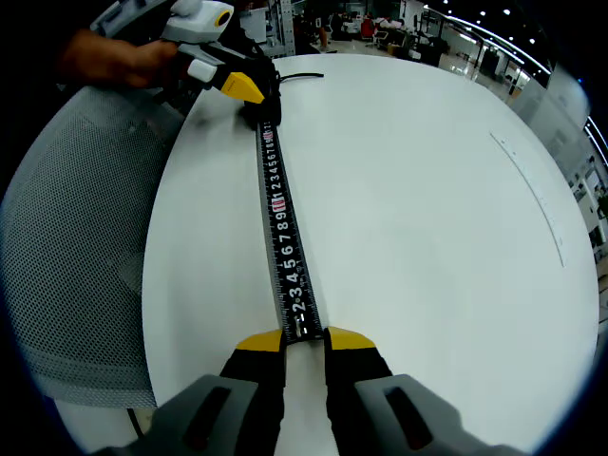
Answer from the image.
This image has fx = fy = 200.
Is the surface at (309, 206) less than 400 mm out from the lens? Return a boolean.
true
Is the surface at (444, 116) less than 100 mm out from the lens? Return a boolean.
false
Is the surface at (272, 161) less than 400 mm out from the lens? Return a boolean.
true
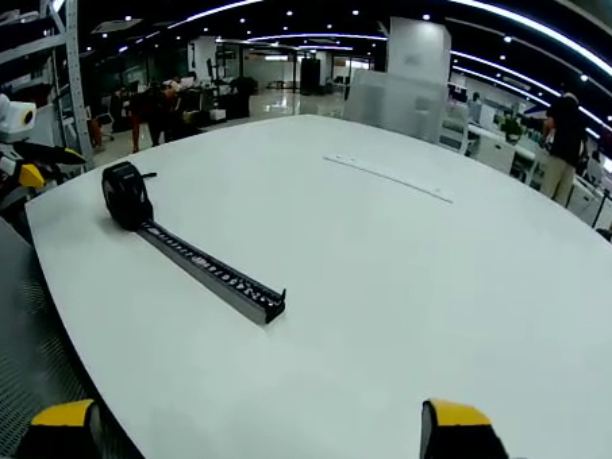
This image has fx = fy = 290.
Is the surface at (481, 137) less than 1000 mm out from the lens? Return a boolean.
false
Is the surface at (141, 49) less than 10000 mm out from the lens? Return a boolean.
true
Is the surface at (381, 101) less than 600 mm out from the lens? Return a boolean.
false
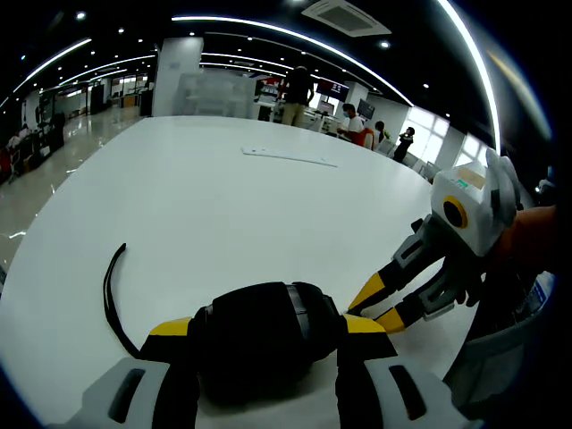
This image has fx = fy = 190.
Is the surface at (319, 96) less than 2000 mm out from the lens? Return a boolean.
false
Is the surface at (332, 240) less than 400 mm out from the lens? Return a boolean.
true
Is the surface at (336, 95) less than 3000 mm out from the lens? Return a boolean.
false
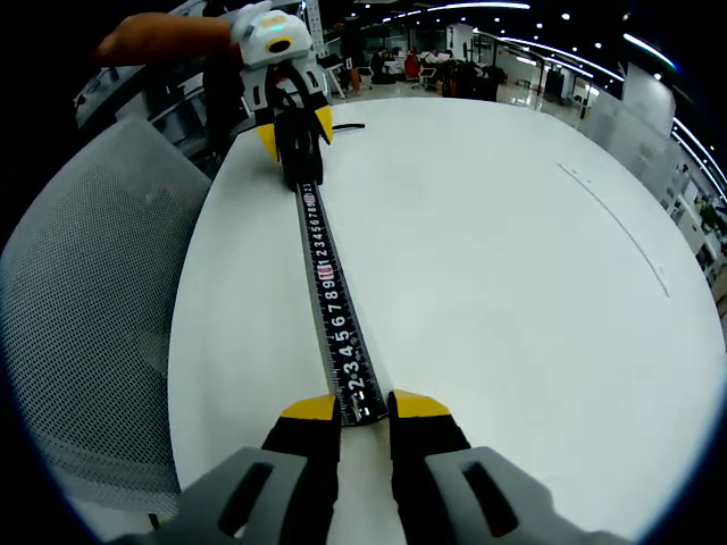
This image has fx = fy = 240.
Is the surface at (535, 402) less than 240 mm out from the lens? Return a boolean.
true
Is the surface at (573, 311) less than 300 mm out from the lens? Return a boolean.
true
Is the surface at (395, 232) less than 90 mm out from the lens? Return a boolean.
false
